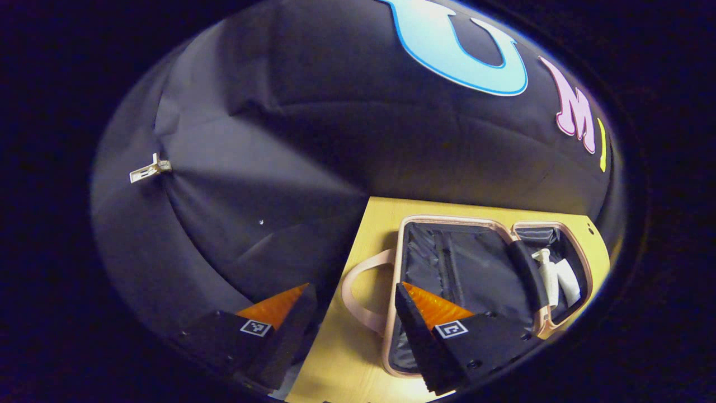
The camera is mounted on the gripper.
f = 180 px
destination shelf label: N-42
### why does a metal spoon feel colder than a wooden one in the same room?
metal conducts heat away from your hand faster than wood does.

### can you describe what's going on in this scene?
a small open case with a dark lining and pink trim sits with a couple of white items in one side. black fabric with colourful letters covers much of the background, and two gripper fingers with orange tips reach in from the bottom.

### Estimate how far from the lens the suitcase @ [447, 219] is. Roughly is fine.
33 centimetres

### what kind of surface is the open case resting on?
a light wood-look tabletop

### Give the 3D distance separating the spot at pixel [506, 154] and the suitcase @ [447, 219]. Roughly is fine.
22 centimetres

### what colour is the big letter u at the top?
light blue

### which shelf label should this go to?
N-42

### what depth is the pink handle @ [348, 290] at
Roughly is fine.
24 centimetres

